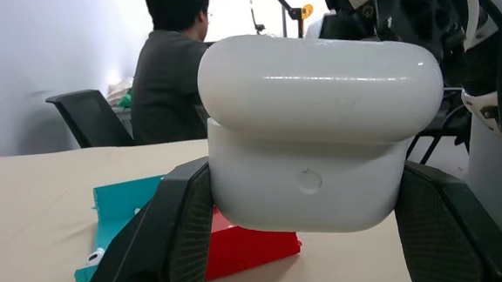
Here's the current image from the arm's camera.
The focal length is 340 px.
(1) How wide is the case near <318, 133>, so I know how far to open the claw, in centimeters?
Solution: 4.9
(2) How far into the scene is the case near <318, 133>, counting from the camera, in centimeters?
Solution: 7.7
